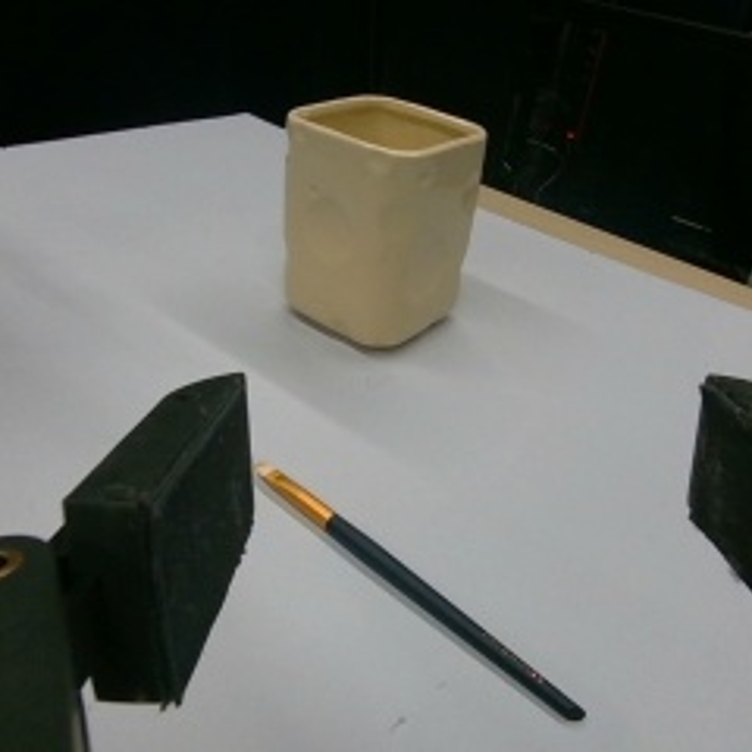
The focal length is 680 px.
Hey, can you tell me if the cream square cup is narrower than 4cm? No.
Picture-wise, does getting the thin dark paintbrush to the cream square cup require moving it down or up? Up.
